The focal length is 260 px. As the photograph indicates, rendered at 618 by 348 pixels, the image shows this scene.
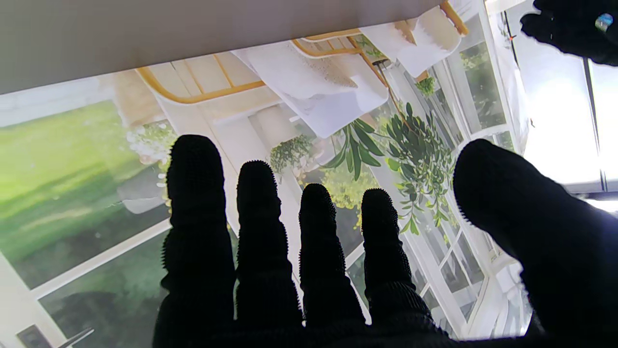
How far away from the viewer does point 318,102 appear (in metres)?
0.550

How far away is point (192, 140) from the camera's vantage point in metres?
0.089

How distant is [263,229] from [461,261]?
2.430 feet

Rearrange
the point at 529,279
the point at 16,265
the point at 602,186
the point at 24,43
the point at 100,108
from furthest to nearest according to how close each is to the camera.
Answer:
the point at 602,186 > the point at 100,108 > the point at 16,265 > the point at 24,43 > the point at 529,279

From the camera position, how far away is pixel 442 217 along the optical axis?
0.678 m

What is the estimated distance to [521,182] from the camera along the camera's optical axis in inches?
2.51

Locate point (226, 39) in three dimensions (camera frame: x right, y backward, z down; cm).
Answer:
(-14.0, -41.4, -20.7)

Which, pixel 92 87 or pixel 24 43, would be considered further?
pixel 92 87

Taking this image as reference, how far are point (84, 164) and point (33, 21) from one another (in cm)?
17.0

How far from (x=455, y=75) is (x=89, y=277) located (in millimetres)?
1141

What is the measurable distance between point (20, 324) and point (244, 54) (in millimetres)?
470

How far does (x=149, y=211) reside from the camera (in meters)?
0.345

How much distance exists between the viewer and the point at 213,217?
92mm

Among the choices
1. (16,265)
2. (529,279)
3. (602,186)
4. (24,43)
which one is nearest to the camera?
(529,279)

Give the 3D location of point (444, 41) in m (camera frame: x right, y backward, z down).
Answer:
(0.470, -0.955, -0.471)

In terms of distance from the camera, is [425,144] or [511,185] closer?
[511,185]

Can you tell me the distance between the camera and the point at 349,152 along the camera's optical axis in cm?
56.0

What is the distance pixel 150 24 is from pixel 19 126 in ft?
0.636

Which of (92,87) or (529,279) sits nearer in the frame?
(529,279)

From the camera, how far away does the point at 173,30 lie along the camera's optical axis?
31.5cm

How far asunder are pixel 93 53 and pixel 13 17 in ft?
0.336

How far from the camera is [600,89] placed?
2.382 meters

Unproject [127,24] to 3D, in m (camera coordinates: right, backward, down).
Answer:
(-0.190, -0.264, -0.149)
